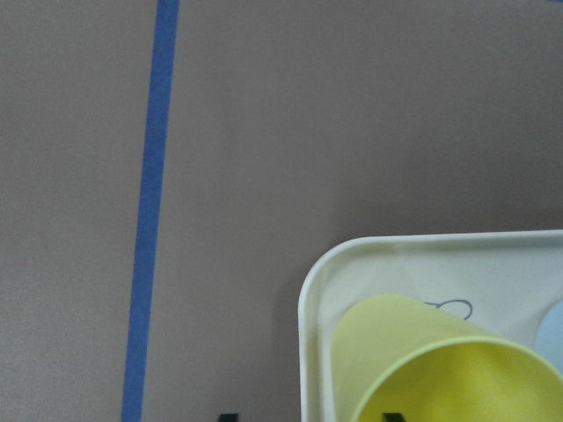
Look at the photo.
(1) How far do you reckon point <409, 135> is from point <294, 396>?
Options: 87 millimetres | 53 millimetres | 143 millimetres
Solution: 143 millimetres
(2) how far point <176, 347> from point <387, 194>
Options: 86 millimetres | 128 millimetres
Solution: 128 millimetres
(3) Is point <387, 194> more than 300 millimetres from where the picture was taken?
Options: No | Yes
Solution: No
